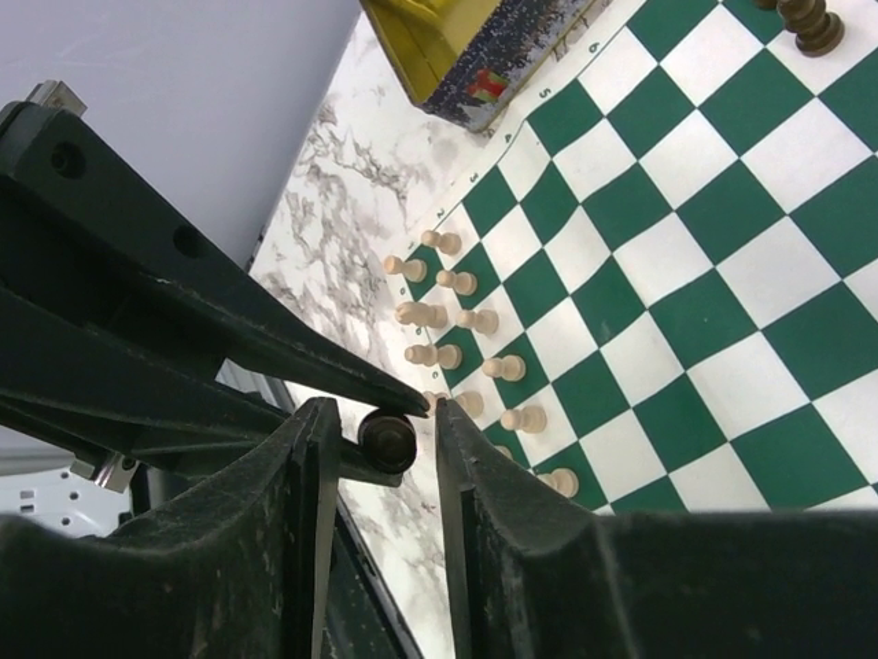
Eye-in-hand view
how far ahead of the gripper tips is the green-and-white chessboard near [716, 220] along its axis
a. 0.14 meters
b. 0.09 meters
a
The dark brown pawn near [816, 47] — depth?
a. 0.25 meters
b. 0.44 meters
c. 0.15 meters
a
What lateral correction lines the TCP up with the dark brown pawn near [816, 47]?
a. 0.18 meters right
b. 0.18 meters left
a
Does the end effector need a leftward or rightward shift to align with the green-and-white chessboard?
a. left
b. right
b
